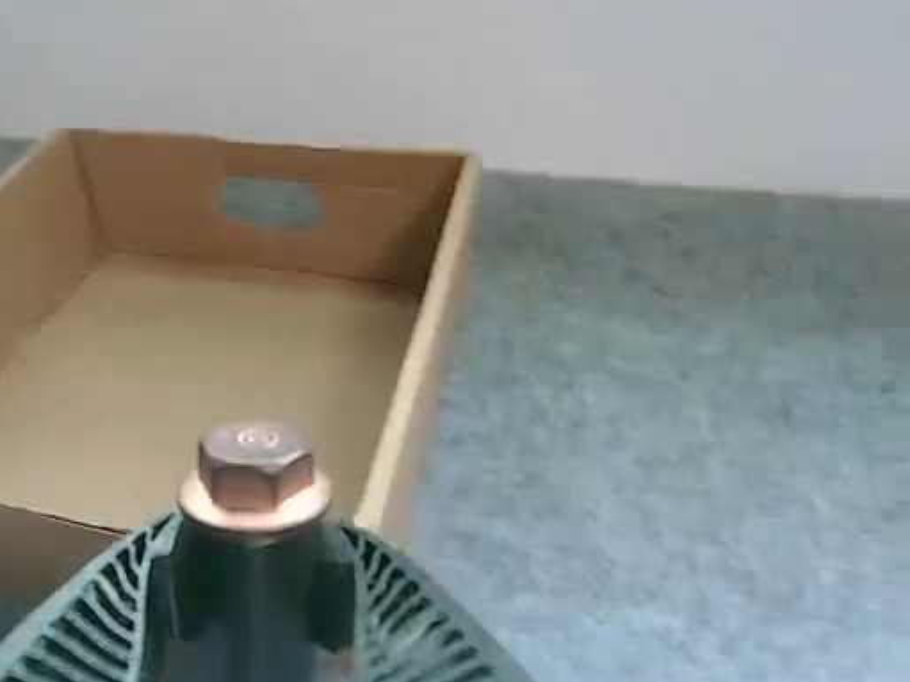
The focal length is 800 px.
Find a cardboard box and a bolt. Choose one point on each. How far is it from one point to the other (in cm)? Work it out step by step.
Cardboard box: at (9, 406), depth ~ 31.4 cm
Bolt: at (255, 465), depth ~ 10.6 cm
Gap in the image plane ~ 12.1 cm
Depth gap = 31.4 - 10.6 = 20.8 cm
Total distance = sqrt(gap in the image plane**2 + depth gap**2) = sqrt(12.1**2 + 20.8**2) = 24.1 cm
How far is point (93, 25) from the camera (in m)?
0.424
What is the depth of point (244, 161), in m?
0.333
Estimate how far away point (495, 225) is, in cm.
38.8
